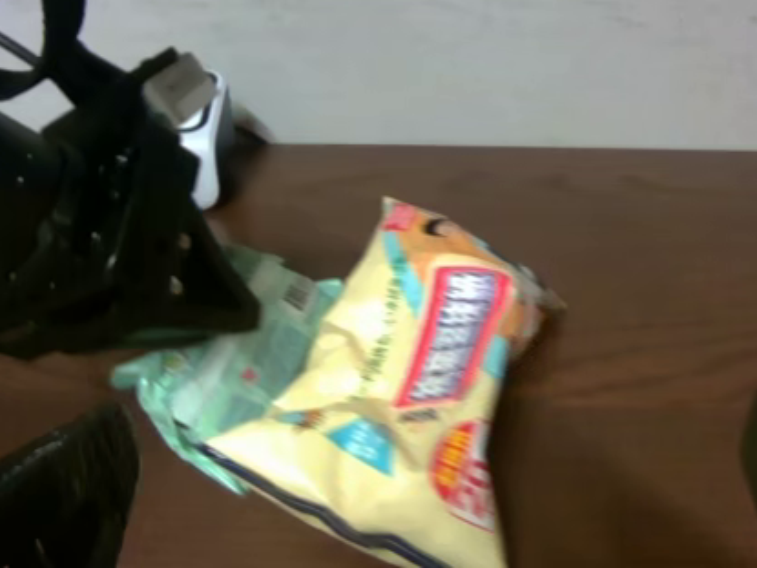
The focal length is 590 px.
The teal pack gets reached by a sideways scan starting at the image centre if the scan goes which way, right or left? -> left
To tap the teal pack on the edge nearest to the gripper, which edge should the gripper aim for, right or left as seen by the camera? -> right
